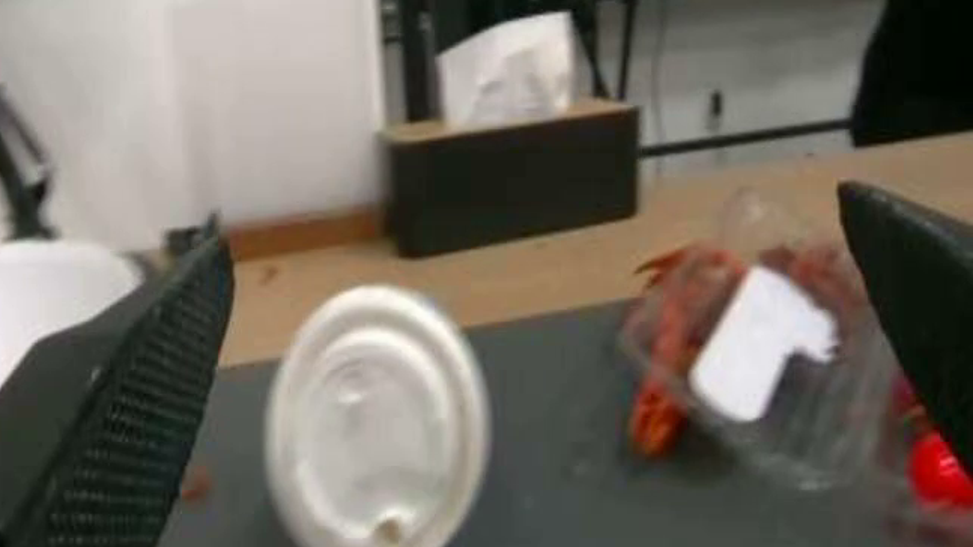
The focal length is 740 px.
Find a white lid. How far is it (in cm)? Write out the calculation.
Position in the image: (378, 418)
Endpoints: (266, 433), (488, 433)
Apparent size = 488 - 266 = 222 px
True size ≈ 8.5 cm
Depth = focal length × true size / apparent size = 740 × 8.5 / 222 = 28.3 cm
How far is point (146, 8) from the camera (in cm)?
64.8
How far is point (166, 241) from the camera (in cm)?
63.9
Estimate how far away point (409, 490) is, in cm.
28.2
